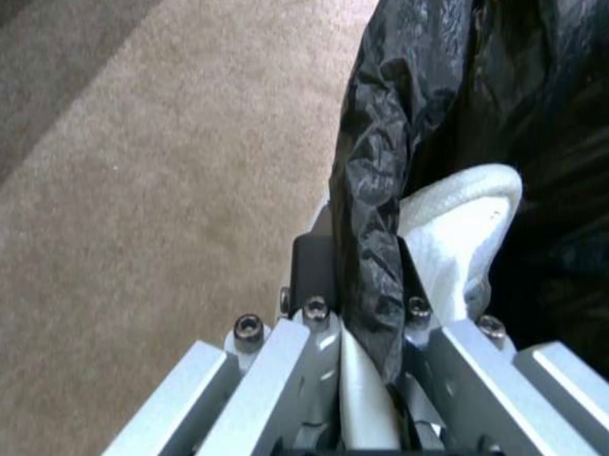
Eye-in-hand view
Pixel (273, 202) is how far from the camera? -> Around 47.1 cm
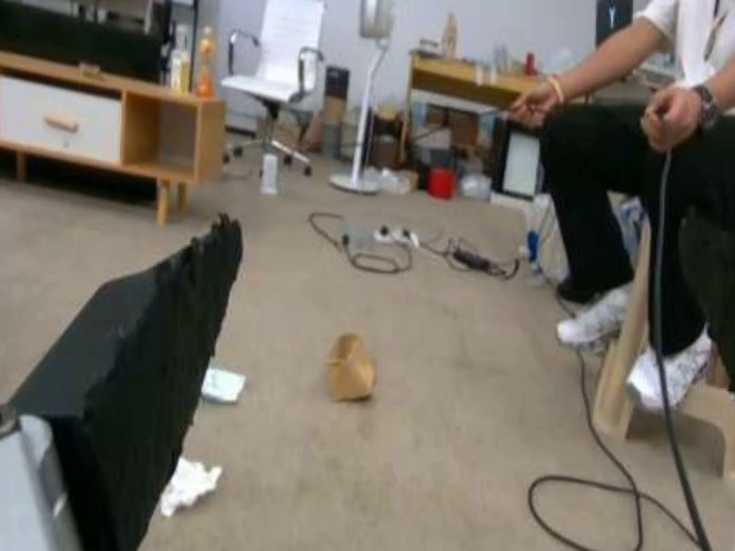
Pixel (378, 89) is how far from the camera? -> Around 493.1 cm
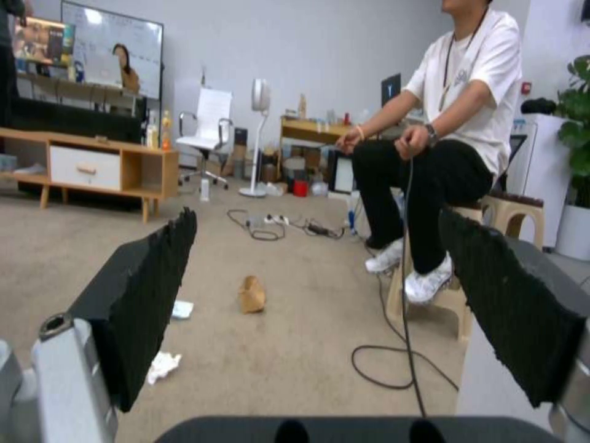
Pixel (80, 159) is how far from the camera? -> Around 197.1 cm
